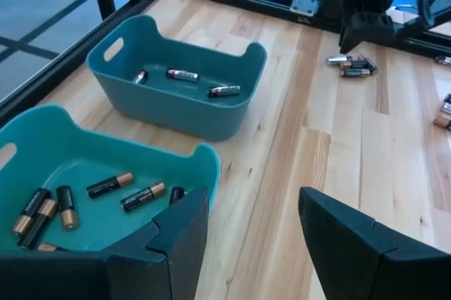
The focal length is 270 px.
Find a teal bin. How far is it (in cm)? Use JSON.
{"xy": [166, 102], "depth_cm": 31.6}
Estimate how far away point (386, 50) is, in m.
0.554
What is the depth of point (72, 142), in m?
0.304
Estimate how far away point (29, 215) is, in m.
0.269
